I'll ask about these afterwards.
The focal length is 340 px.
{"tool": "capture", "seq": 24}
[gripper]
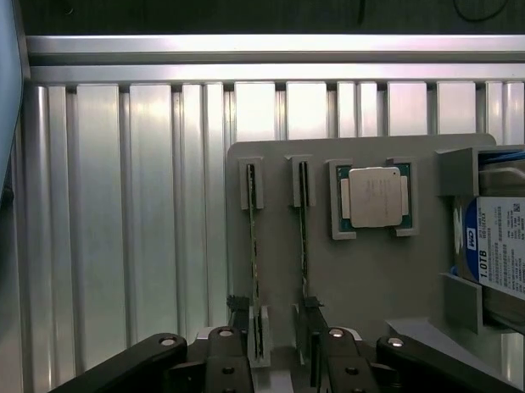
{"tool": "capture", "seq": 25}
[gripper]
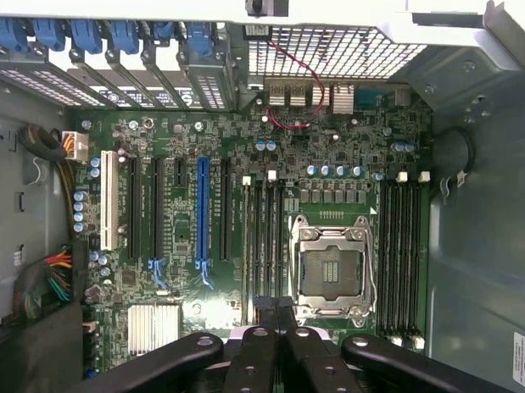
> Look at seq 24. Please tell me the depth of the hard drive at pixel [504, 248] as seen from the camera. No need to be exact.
About 20 centimetres.
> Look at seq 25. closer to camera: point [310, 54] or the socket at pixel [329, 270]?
Should be point [310, 54].
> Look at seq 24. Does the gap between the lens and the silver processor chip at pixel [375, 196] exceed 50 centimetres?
No
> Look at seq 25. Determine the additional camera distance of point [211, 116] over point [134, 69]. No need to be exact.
That's about 10 centimetres.
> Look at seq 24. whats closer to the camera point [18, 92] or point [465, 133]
Point [18, 92].
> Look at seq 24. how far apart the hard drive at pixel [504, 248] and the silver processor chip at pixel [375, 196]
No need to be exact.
I'd say 8 centimetres.
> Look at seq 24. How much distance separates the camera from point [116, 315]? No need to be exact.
25 centimetres.
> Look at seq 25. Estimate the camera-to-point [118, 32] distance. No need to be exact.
I'd say 18 centimetres.
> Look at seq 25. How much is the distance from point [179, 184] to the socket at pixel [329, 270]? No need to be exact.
It comes to 16 centimetres.
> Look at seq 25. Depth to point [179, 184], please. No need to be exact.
30 centimetres, roughly.
